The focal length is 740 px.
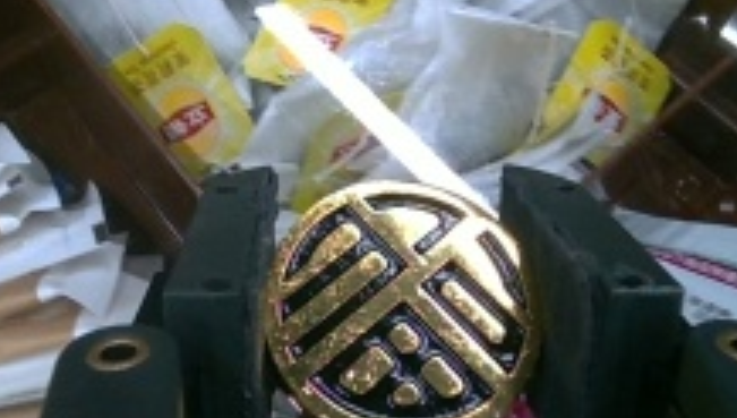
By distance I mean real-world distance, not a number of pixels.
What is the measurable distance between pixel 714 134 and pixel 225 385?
159mm

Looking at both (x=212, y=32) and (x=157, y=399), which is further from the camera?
(x=212, y=32)

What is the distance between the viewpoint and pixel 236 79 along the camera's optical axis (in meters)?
0.158

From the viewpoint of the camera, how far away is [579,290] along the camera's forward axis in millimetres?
77

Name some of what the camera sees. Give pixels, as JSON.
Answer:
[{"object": "round black-and-gold knob", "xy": [399, 317]}]

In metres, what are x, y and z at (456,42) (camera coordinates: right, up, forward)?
(0.017, 0.033, 0.148)

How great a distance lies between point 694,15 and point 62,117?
0.519 feet

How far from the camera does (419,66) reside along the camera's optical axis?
147mm

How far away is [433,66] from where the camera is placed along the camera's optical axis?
148mm

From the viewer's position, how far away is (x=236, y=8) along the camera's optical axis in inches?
6.42

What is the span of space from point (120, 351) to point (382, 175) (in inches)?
3.34

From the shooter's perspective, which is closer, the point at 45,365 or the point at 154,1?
the point at 45,365

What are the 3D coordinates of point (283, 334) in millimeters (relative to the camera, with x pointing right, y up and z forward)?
(-10, -14, 82)

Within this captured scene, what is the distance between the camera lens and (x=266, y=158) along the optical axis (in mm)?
140

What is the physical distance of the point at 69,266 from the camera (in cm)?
13.2

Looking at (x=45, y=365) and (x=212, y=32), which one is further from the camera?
(x=212, y=32)

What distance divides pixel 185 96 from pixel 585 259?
0.106 meters

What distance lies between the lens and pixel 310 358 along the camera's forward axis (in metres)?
0.081
